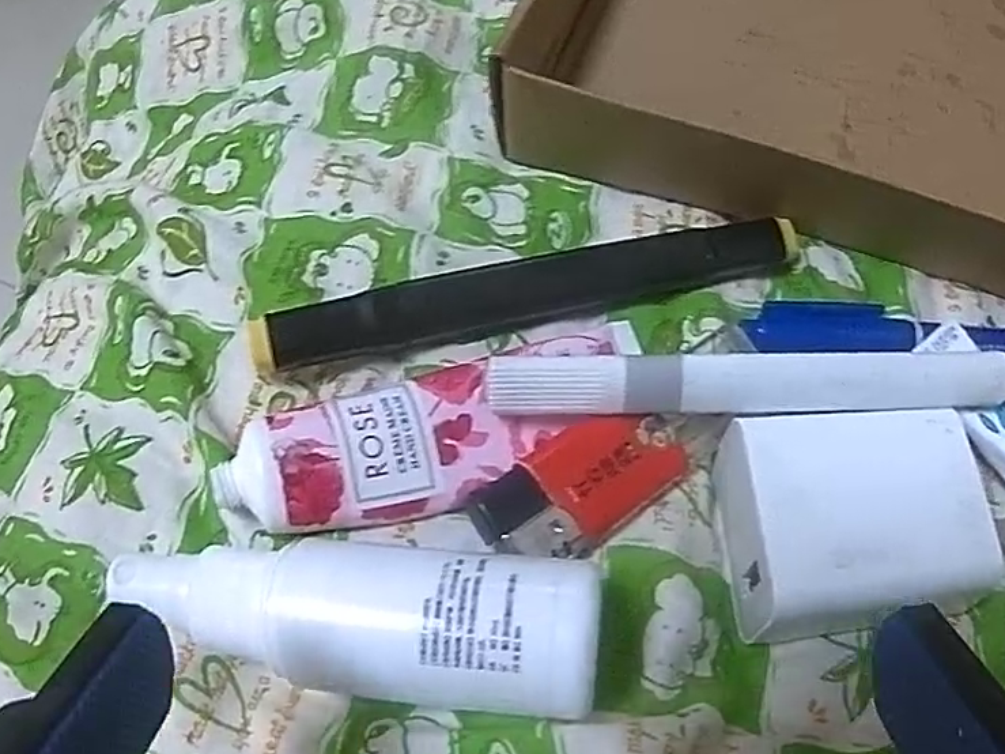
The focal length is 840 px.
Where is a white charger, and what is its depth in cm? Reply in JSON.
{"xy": [853, 517], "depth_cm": 16.2}
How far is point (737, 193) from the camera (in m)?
0.223
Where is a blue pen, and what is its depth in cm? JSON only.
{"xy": [792, 327], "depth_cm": 20.3}
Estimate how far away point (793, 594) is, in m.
0.153
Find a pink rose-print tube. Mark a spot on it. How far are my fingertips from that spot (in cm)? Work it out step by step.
Where the fingertips would meet: at (524, 584), depth ≈ 13.1 cm
Pink rose-print tube: at (407, 451), depth ≈ 17.2 cm
Ahead = object depth − fingertip depth = 17.2 − 13.1 = 4.1 cm
Right of the fingertips ≈ -2.4 cm
Down from the fingertips ≈ -1.7 cm
Straight-line distance = √(ahead² + right² + down²) = √(4.1² + (-2.4)² + (-1.7)²) = 5.0 cm
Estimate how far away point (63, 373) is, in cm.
20.3
